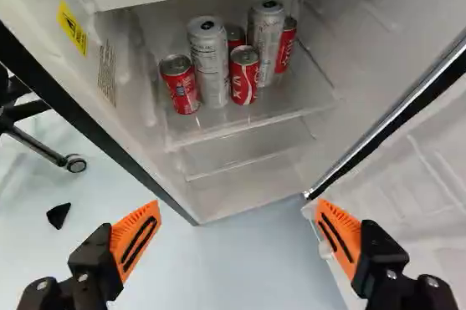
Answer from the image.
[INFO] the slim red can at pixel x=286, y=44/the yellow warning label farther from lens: The slim red can
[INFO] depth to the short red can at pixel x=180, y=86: 35.5 cm
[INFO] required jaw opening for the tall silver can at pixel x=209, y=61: 5.8 cm
